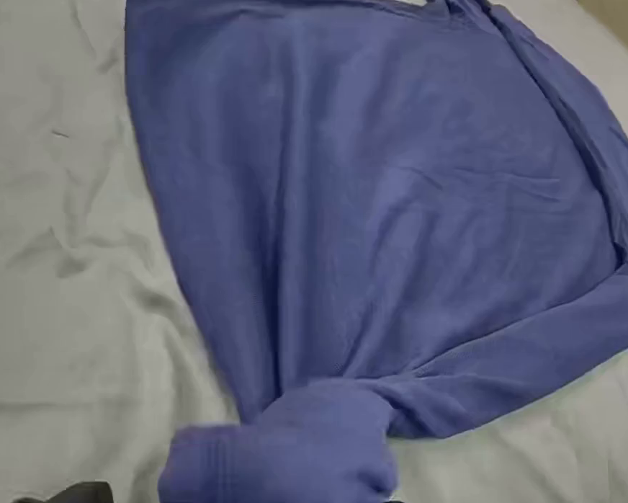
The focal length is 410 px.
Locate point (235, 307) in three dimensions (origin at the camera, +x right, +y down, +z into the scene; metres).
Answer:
(-0.032, 0.023, 0.163)

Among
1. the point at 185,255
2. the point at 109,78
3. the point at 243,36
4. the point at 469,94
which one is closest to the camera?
the point at 185,255

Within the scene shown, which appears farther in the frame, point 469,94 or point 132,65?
point 469,94

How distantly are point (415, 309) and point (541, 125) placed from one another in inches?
10.48

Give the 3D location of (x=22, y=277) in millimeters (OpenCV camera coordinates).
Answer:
(-124, 8, 145)

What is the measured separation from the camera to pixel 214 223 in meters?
0.180

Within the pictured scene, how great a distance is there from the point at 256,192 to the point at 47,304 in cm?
10.8

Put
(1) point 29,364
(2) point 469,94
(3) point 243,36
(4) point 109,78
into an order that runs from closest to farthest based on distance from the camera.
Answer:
(1) point 29,364
(4) point 109,78
(3) point 243,36
(2) point 469,94

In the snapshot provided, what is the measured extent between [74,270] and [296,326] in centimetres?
9.8

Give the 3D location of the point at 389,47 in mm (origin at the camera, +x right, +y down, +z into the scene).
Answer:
(70, -170, 320)

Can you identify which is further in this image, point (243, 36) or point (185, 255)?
point (243, 36)

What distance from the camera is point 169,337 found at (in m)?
0.154

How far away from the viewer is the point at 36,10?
0.247m

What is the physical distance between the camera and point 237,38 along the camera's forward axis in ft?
0.884

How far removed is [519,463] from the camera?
0.168 meters

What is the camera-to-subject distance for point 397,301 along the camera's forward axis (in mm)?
186

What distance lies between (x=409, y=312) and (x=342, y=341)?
38 millimetres

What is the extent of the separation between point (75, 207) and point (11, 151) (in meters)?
0.059

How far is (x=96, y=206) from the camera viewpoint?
0.564ft

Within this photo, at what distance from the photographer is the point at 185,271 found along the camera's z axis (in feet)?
0.546

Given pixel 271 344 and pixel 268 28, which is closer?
pixel 271 344

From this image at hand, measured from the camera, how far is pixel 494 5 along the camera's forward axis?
0.507 metres

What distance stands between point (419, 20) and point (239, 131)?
0.277m
